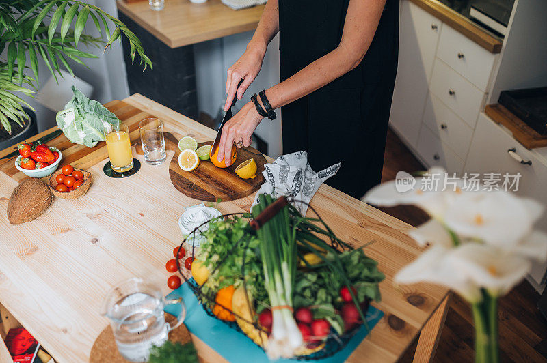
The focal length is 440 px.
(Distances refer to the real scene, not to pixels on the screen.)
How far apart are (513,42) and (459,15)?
0.41m

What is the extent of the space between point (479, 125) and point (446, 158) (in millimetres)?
385

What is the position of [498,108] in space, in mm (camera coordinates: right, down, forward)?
(1170, -379, 2309)

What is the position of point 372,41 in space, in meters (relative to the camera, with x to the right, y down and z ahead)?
(0.33, -0.46, 1.47)

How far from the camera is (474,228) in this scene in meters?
0.56

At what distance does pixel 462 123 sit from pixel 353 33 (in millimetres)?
1517

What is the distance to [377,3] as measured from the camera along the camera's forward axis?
1226mm

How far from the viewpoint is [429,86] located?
9.15 feet

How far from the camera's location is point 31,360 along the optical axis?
137 cm

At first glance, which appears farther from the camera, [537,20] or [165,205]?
[537,20]

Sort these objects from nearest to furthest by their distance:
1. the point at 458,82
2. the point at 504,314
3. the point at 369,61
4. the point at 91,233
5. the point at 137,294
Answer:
1. the point at 137,294
2. the point at 91,233
3. the point at 369,61
4. the point at 504,314
5. the point at 458,82

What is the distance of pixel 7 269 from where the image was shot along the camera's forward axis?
3.67 ft

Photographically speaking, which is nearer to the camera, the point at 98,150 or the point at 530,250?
the point at 530,250

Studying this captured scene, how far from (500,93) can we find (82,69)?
249 cm

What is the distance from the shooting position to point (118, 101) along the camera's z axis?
1.79m

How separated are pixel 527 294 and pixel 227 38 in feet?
7.47

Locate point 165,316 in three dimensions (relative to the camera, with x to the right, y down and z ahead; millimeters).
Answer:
(-246, 308, 1007)

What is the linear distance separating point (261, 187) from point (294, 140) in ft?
1.81

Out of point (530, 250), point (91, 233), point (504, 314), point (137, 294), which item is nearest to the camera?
point (530, 250)

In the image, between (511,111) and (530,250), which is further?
(511,111)

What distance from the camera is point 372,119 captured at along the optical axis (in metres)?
1.63

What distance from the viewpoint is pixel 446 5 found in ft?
8.42

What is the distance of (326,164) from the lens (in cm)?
173
